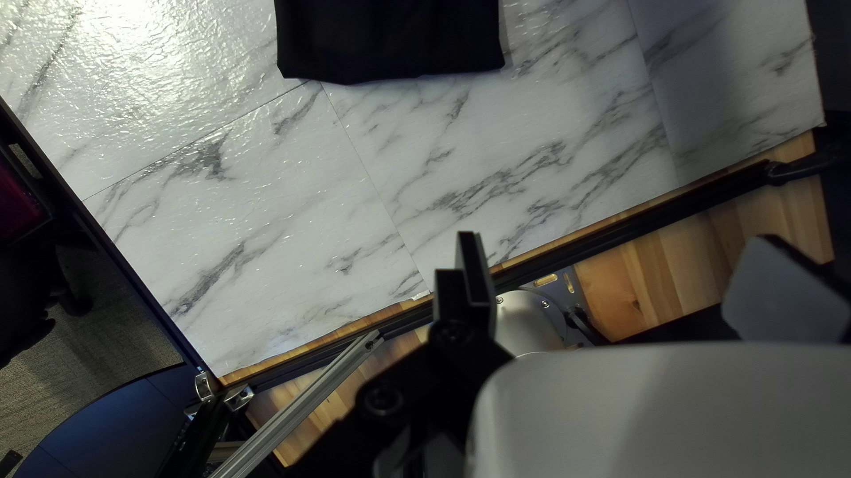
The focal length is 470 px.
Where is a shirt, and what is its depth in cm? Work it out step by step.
Pixel: (391, 37)
Edge pixels: (277, 42), (499, 42)
Apparent span = 499 − 277 = 222 px
Real span ≈ 21.3 cm
Depth = focal length × real span / apparent span = 470 × 21.3 / 222 = 45.1 cm
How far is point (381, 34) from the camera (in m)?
0.446
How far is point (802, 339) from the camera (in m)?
0.119
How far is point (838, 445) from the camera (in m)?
0.063
